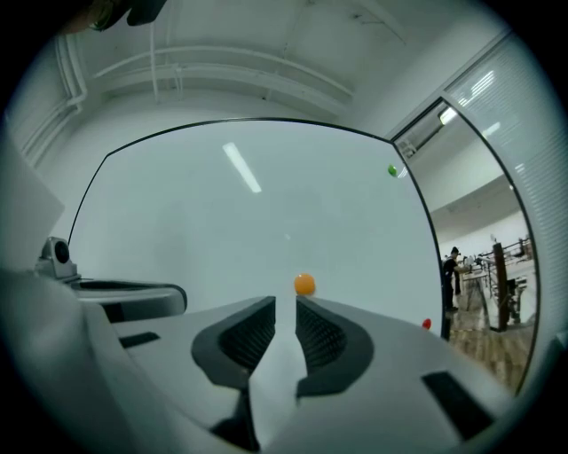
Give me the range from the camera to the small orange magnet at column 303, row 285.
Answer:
7.3 inches.
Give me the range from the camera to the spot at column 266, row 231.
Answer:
8.3 inches.
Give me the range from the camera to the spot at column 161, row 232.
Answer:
7.4 inches.
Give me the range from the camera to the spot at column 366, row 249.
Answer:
8.5 inches.
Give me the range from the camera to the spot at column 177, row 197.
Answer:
8.4 inches.
